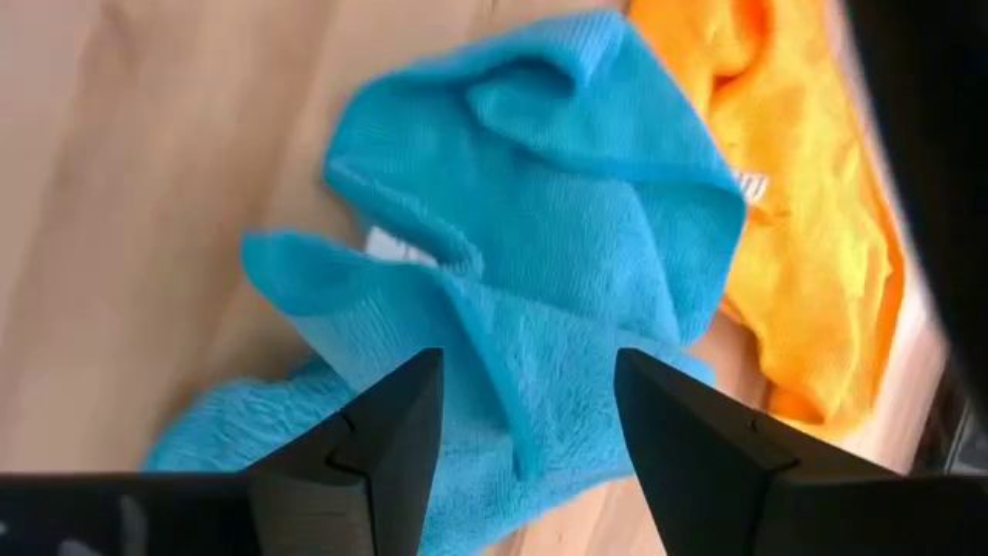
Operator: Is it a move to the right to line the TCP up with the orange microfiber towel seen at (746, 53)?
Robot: yes
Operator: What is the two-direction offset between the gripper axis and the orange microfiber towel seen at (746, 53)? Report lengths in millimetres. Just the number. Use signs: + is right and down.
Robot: [97, -72]
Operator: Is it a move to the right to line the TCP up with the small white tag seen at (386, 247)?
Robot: no
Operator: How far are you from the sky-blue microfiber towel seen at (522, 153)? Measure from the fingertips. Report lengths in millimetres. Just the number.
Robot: 92
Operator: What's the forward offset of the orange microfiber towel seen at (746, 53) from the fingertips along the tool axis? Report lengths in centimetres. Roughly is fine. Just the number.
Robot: 14
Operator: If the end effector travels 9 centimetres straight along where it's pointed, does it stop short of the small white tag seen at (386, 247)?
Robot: no
